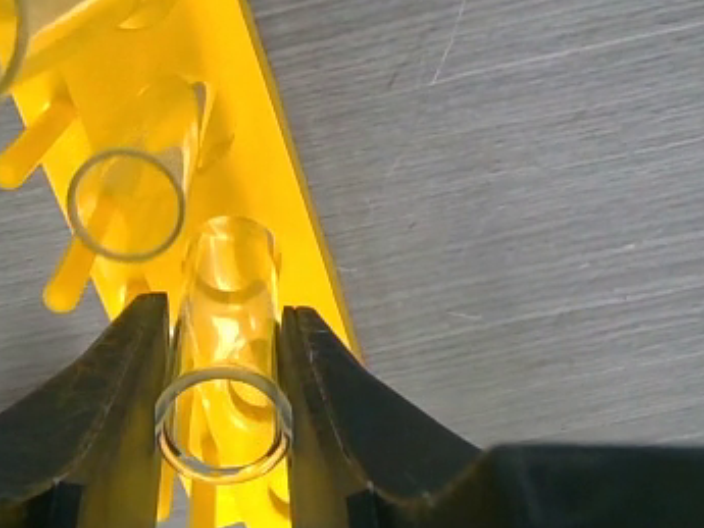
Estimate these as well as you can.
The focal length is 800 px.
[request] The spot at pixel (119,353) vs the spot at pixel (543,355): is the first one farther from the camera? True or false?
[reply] False
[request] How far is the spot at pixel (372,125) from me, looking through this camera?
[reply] 0.259 metres
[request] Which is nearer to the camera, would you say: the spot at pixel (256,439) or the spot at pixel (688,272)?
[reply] The spot at pixel (256,439)
